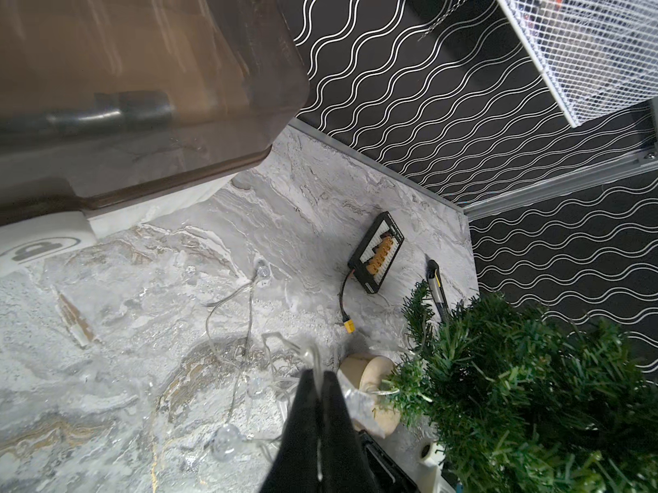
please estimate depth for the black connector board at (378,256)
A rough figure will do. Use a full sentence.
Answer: Relative to the camera, the black connector board at (378,256) sits at a depth of 48 cm.
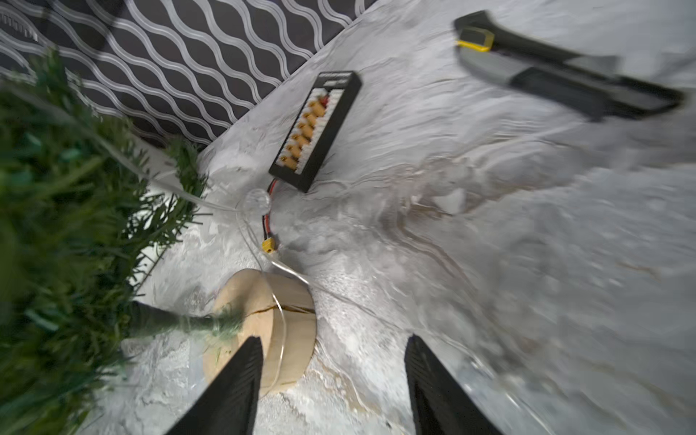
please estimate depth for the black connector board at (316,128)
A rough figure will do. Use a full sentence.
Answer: Relative to the camera, the black connector board at (316,128) sits at a depth of 29 cm.
